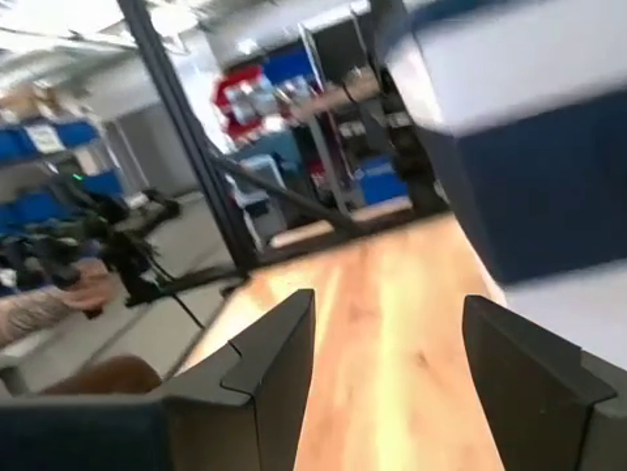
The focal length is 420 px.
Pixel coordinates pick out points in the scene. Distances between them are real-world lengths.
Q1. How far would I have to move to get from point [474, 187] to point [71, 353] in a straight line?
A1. 3.50 m.

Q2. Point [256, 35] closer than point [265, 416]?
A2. No.

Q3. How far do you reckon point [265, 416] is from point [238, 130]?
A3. 3.08 m.

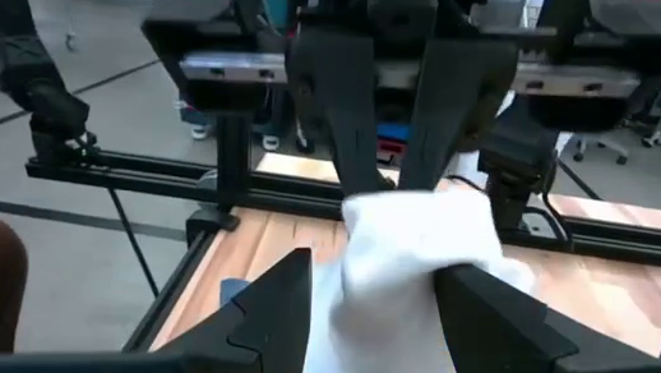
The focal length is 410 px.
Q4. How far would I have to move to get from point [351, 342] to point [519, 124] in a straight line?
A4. 0.44 m.

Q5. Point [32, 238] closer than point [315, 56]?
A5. No.

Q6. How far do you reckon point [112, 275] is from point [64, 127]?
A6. 1.06 m.

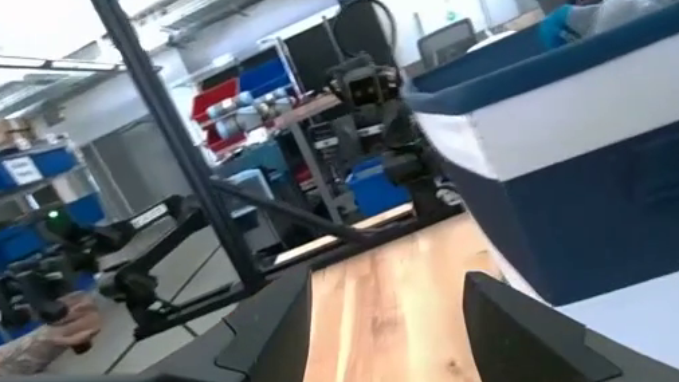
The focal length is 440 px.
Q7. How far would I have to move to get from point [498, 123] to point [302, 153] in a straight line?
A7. 2.81 m.

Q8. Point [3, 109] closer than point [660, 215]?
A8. No.

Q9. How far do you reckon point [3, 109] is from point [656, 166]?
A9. 6.12 m.

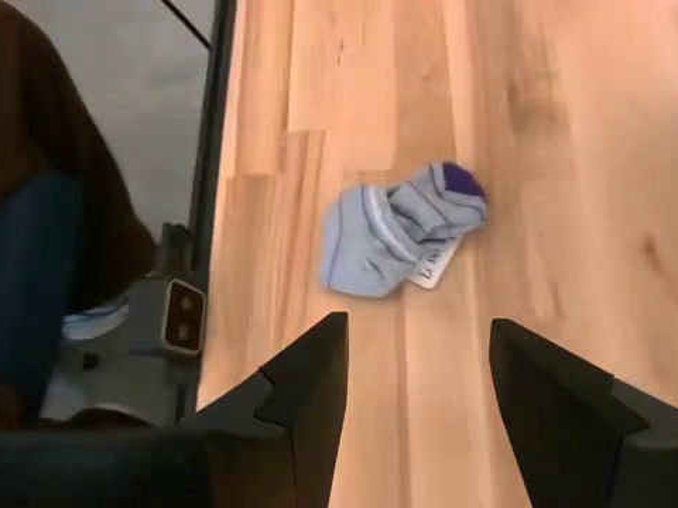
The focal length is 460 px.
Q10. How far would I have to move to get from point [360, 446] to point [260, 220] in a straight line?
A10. 0.18 m.

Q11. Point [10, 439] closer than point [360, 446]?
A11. Yes.

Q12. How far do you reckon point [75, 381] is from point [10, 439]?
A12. 1.04 m.

